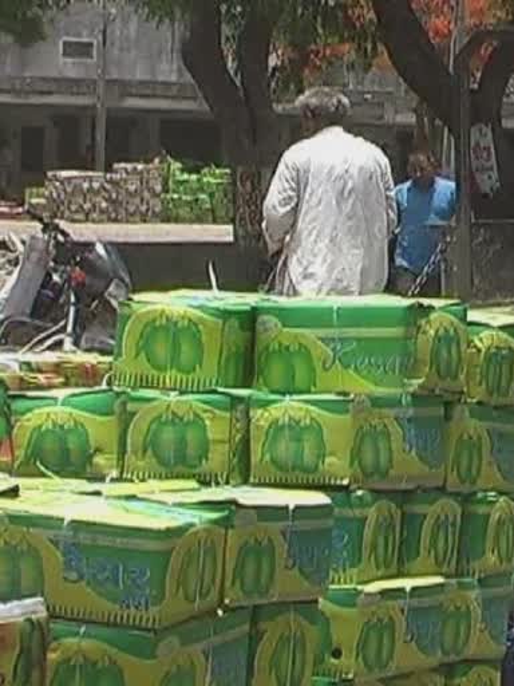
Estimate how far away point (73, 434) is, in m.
12.555
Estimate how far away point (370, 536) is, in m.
12.539
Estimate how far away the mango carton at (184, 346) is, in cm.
1272.7
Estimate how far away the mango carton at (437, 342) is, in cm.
1302.3
